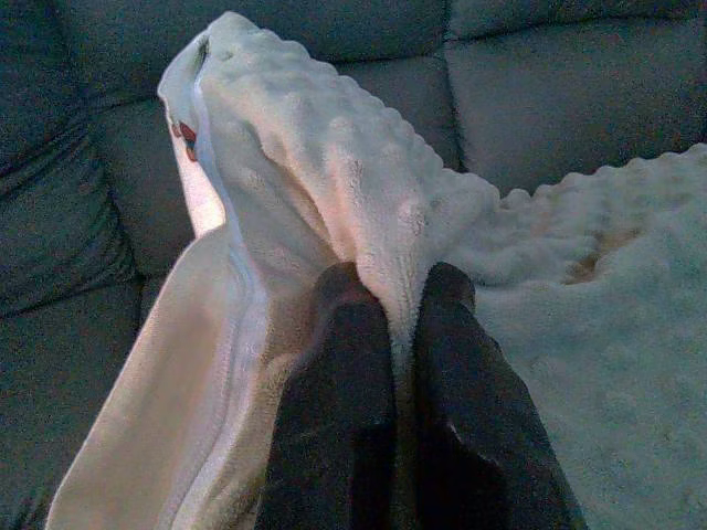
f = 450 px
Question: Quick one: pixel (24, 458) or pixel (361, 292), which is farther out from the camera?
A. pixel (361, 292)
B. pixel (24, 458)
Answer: B

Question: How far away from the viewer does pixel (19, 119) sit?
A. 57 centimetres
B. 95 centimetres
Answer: A

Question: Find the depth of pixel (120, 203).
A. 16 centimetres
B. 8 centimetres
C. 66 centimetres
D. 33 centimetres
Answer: C

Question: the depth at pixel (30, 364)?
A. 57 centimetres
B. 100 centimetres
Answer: A

